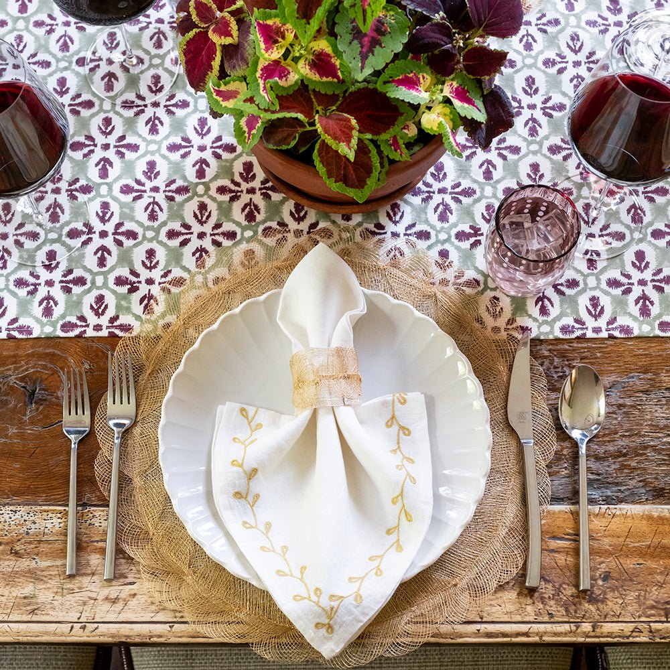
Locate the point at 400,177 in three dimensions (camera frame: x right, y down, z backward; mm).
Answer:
(74, -176, -732)

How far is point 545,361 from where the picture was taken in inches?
32.1

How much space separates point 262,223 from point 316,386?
0.28 metres

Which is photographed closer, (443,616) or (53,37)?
(443,616)

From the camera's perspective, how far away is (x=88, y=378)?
806 millimetres

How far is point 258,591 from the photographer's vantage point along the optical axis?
2.36 ft

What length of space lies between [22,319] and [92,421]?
171mm

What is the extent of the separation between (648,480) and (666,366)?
5.7 inches

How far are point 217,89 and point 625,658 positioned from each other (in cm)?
97

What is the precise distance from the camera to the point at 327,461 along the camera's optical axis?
690mm

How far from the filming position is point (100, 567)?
0.74 m

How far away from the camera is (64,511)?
76cm

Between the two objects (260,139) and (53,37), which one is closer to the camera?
(260,139)

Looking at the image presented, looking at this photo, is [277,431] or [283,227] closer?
[277,431]

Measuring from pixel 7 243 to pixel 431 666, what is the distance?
839mm

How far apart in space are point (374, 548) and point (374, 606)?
6cm

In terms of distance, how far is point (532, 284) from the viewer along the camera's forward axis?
2.71ft

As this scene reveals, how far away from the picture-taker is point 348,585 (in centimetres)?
67

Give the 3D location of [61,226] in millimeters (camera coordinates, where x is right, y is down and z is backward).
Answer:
(-364, -145, -875)

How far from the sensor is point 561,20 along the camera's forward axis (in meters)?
0.95

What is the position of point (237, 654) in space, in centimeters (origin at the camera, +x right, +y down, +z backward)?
(-14, 47, -96)
